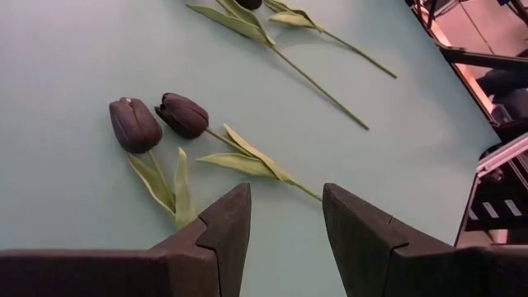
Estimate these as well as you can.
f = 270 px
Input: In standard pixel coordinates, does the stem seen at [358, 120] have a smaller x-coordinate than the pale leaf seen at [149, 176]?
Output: no
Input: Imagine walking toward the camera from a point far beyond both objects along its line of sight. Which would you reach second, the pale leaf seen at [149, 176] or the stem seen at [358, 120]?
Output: the pale leaf
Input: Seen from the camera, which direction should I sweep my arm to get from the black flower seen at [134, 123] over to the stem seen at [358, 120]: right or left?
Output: right
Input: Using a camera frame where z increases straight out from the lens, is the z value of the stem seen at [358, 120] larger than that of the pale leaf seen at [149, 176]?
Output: yes
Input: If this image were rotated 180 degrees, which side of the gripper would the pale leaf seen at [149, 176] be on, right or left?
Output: right
